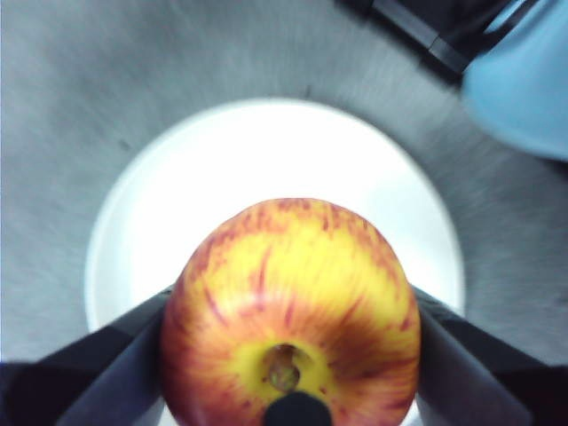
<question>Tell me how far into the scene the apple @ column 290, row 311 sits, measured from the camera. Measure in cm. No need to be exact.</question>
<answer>8</answer>
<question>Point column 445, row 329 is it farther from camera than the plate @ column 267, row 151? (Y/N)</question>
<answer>N</answer>
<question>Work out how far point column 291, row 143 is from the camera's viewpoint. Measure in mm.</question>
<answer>233</answer>
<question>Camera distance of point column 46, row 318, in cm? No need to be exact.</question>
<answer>25</answer>
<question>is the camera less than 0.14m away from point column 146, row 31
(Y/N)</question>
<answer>N</answer>
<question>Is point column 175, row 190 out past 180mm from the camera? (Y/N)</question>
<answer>Y</answer>
